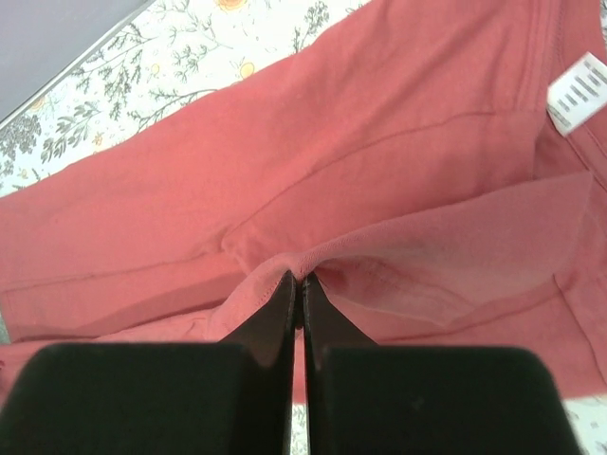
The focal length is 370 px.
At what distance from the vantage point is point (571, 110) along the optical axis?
204mm

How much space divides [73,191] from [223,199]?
188 mm

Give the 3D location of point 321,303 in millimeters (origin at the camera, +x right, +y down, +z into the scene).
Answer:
(5, 20, 106)

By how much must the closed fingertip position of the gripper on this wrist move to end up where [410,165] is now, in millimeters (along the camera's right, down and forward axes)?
(71, -62, 93)

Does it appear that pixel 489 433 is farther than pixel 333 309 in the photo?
No

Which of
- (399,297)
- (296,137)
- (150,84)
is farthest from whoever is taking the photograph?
(150,84)

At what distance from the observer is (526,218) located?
198mm

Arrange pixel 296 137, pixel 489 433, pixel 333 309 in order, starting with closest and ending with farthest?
pixel 489 433 → pixel 333 309 → pixel 296 137

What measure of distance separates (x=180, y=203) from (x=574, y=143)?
0.28 m

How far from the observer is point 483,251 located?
193 mm

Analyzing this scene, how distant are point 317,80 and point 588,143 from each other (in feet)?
0.55

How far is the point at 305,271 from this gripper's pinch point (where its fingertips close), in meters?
0.01

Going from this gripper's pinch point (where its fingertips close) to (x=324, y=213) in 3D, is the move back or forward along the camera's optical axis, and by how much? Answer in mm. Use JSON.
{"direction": "forward", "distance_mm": 122}

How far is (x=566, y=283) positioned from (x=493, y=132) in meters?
0.10

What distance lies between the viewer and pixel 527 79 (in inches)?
8.28

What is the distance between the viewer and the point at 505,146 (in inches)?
8.63

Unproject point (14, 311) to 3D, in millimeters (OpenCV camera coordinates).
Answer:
(-355, 98, 452)

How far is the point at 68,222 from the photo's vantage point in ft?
1.28

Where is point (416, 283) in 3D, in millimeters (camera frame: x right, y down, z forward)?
(62, 29, 204)

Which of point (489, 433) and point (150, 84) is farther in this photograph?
point (150, 84)

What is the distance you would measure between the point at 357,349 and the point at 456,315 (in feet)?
0.72

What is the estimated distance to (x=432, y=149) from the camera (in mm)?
236

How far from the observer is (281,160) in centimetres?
28.0

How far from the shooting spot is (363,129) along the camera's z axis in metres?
0.25

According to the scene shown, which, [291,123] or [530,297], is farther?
[291,123]

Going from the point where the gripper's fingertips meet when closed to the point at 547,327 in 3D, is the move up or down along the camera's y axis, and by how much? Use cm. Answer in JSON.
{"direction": "down", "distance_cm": 3.8}

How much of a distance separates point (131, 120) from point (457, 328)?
0.32 m
